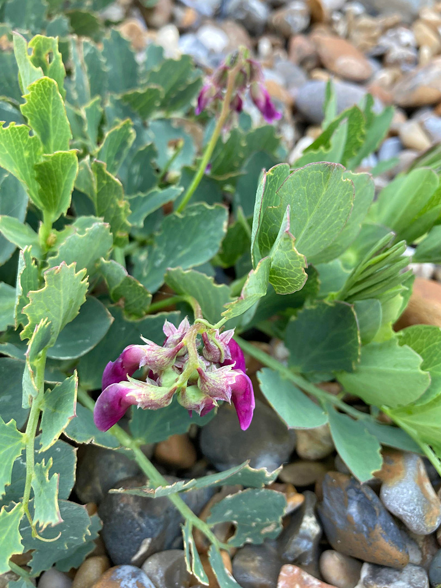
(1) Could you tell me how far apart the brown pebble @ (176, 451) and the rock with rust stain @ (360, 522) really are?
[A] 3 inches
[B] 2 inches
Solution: [A]
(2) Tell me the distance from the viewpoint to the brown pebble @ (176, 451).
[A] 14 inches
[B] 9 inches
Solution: [A]
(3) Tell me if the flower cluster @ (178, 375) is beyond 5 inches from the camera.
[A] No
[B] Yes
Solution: [B]
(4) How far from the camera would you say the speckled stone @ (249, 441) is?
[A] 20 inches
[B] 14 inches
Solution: [B]
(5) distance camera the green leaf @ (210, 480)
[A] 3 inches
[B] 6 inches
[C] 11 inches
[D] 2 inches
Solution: [C]
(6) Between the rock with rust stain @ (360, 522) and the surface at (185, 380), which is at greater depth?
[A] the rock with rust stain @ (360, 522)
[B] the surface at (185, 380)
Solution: [A]
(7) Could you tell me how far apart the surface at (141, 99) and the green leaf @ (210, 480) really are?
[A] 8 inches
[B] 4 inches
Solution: [A]
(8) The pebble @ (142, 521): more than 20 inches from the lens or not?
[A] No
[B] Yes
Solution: [A]
